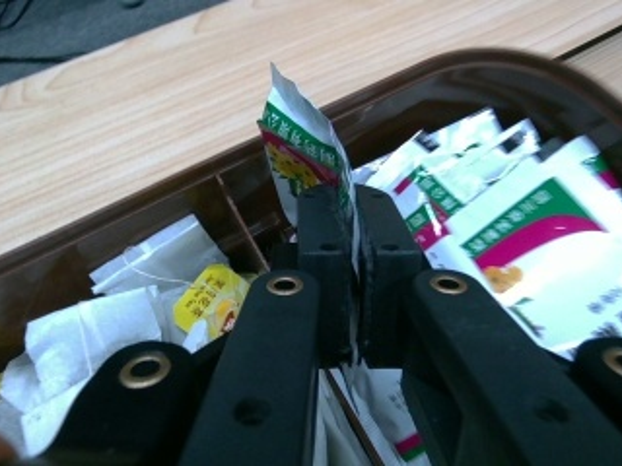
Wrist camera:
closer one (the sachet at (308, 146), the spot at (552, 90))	the sachet at (308, 146)
